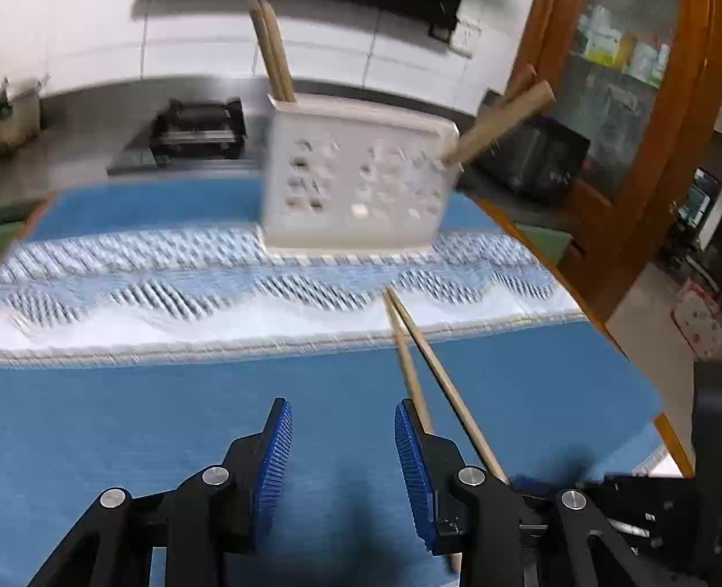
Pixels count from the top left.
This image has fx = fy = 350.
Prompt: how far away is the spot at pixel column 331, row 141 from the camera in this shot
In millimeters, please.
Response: 271 millimeters.

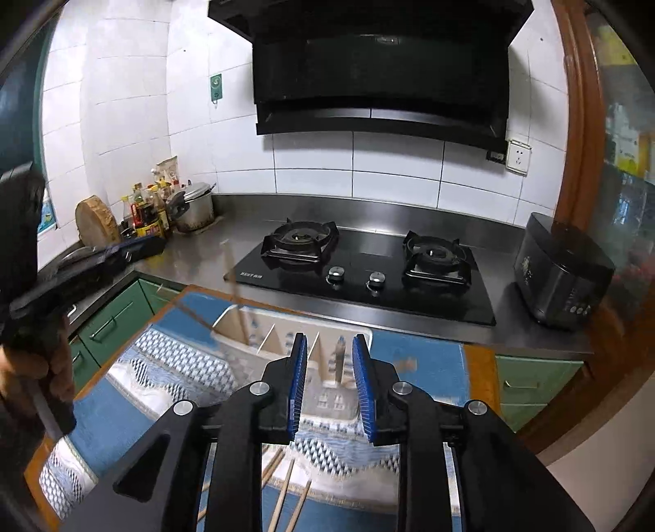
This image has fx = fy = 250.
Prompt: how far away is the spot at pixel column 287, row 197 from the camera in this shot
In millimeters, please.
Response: 993 millimeters.

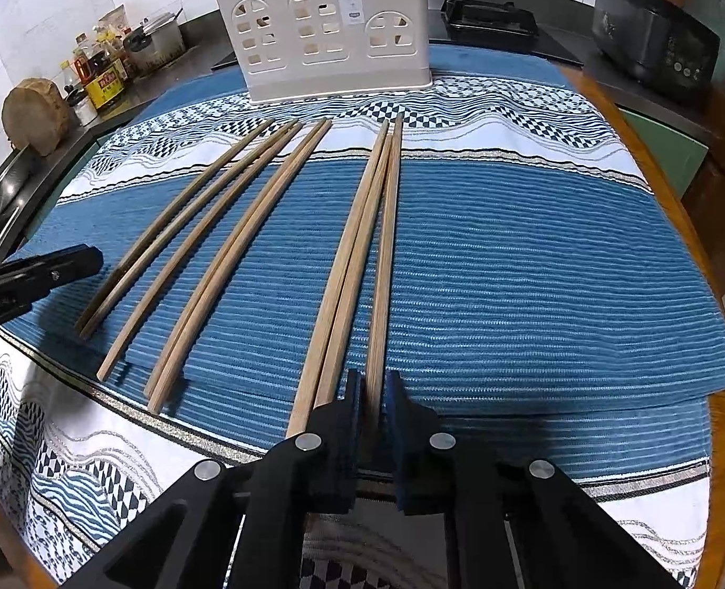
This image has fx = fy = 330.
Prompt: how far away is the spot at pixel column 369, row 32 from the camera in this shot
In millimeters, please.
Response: 216 millimeters.

